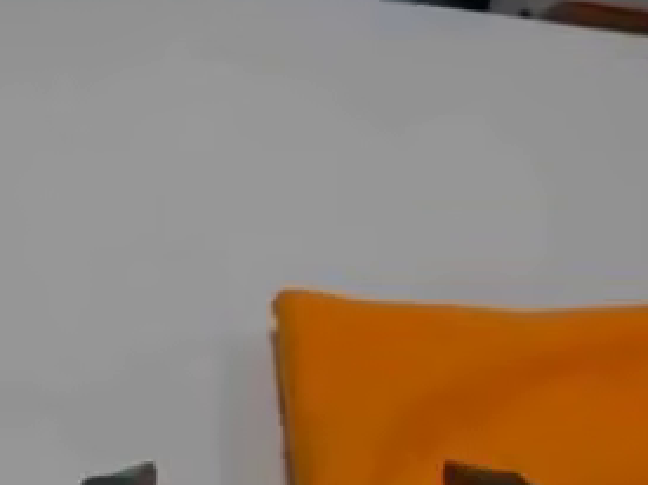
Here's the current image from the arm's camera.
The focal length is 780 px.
At what distance from the camera does pixel x=274, y=38 appear?
A: 52cm
B: 25cm
A
Pixel x=474, y=314 — depth?
A: 33cm
B: 20cm
C: 54cm
D: 88cm
A
distance camera pixel x=453, y=69
A: 266cm
B: 157cm
C: 93cm
D: 55cm
D
How far away from the viewer does pixel x=385, y=326 sit?
A: 31cm
B: 17cm
A
Need depth of pixel x=246, y=243 from the camera.
A: 52cm
B: 35cm
C: 23cm
B
What's the distance to pixel x=418, y=276 from the camera position?
A: 70cm
B: 19cm
C: 36cm
C
What distance is pixel x=309, y=243 from the camera at?
A: 19cm
B: 36cm
B
What's the 3D distance pixel x=274, y=38 to pixel x=453, y=69?
A: 22cm
B: 13cm
C: 40cm
D: 7cm
B
